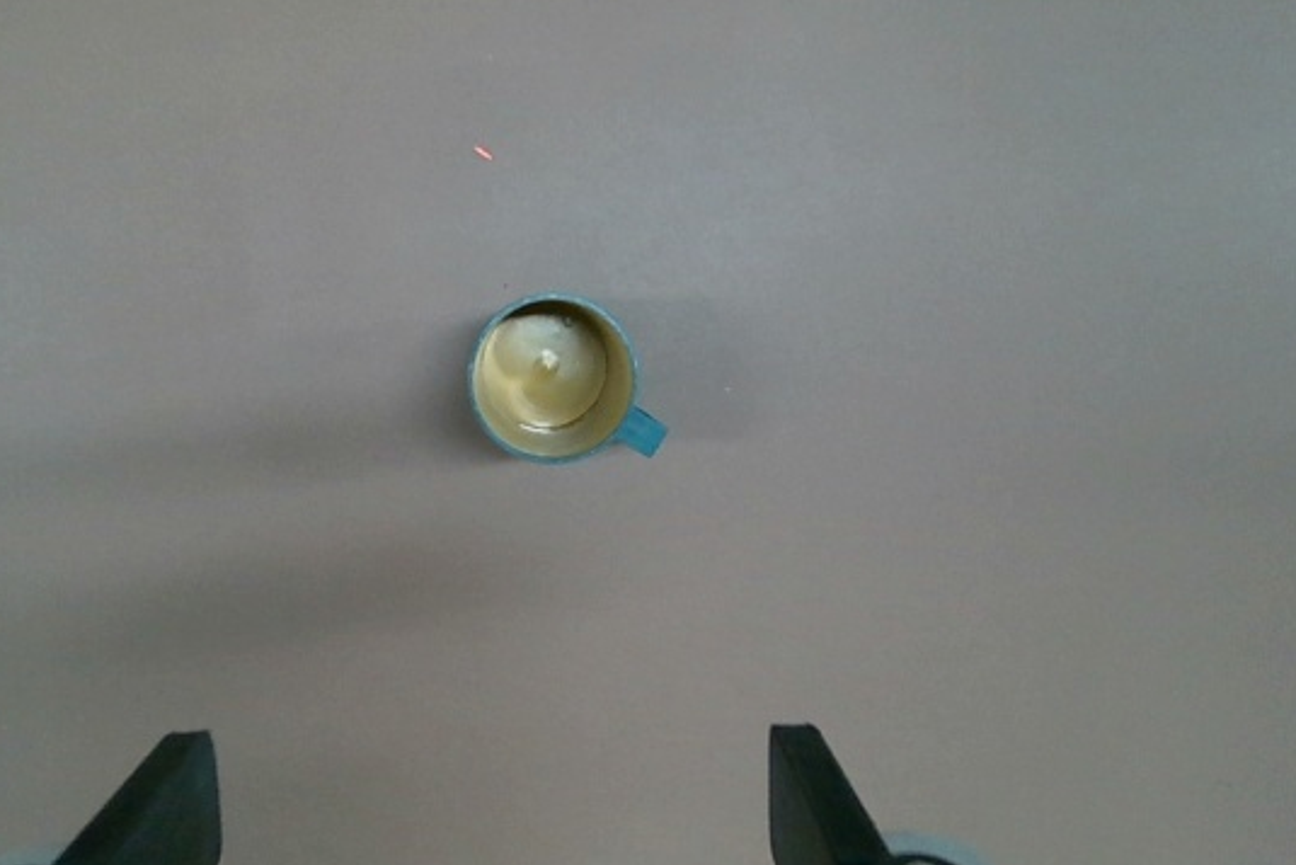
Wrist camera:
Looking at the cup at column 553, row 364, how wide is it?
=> about 0.095 meters
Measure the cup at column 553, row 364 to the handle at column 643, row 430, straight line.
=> about 0.064 meters
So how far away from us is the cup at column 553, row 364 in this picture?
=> about 0.544 meters
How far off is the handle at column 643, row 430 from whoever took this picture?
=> about 0.529 meters
